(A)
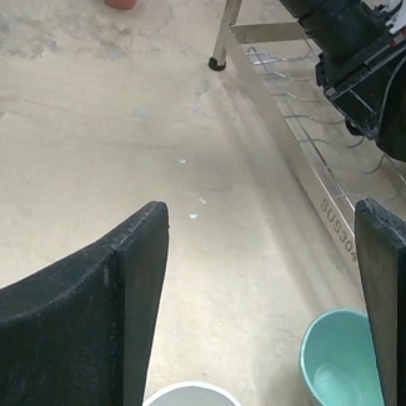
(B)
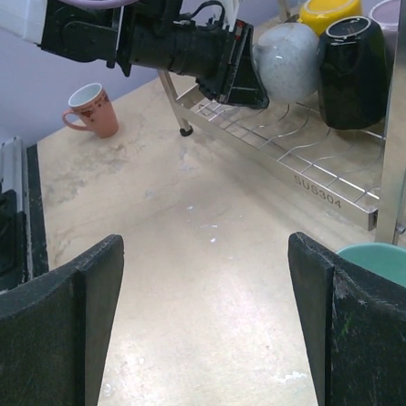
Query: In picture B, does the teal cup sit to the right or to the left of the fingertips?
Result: right
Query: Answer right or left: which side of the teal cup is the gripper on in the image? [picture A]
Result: left
